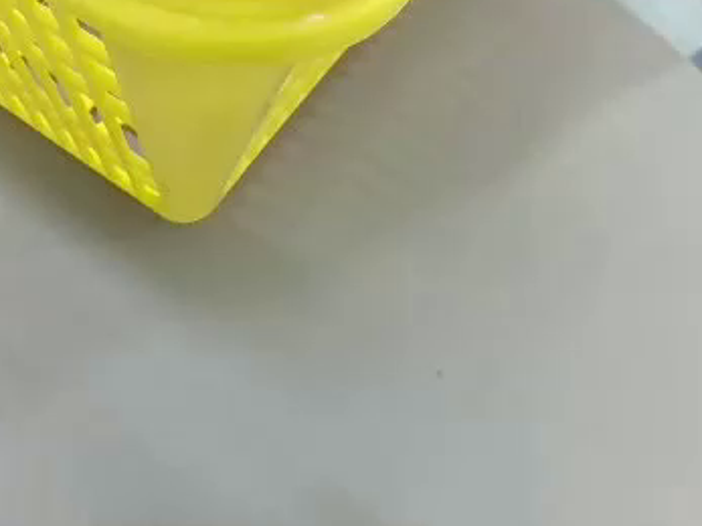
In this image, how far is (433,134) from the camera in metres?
0.28

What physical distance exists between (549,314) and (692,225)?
78 millimetres

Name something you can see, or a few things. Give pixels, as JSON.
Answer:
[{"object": "basket", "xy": [144, 5]}]

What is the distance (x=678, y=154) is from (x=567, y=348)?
0.335 feet

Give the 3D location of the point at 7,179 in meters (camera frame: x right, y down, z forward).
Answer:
(-0.132, -0.035, 0.264)

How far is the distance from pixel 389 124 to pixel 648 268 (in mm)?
115

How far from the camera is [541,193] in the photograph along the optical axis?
10.97 inches

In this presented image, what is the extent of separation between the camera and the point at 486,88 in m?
0.29

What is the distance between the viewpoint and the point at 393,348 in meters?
0.26

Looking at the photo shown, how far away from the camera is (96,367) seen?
24.7cm

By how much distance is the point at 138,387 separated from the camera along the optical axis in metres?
0.25

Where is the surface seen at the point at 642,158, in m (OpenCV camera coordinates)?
(0.120, -0.045, 0.288)

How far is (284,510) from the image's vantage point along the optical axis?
9.42 inches

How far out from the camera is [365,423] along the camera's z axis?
0.820 ft

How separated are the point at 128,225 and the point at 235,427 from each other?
0.08 m
